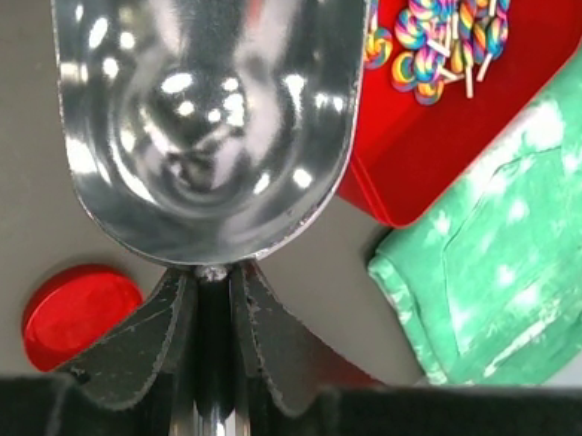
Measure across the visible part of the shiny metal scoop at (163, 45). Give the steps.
Actual size ≈ 5.9 cm
Edges: (57, 45), (360, 45)
Size in pixels = 360 − 57 = 303 px
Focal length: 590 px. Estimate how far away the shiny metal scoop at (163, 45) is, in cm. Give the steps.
Distance from the camera = focal length × actual size / size in pixels = 590 × 5.9 / 303 = 11.5 cm
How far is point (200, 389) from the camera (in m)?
0.11
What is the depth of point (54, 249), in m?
0.29
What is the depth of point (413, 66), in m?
0.36
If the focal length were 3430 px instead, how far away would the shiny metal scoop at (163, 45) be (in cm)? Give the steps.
Distance from the camera = focal length × actual size / size in pixels = 3430 × 5.9 / 303 = 66.8 cm
